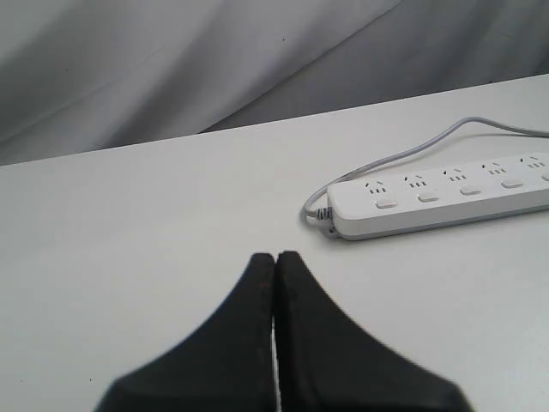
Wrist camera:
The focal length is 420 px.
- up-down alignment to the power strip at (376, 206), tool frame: 3.5 inches down.
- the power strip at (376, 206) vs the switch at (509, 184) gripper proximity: The power strip.
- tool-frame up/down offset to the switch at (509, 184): 2.7 inches down.
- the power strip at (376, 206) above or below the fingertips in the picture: Above.
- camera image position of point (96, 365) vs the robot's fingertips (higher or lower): Lower.
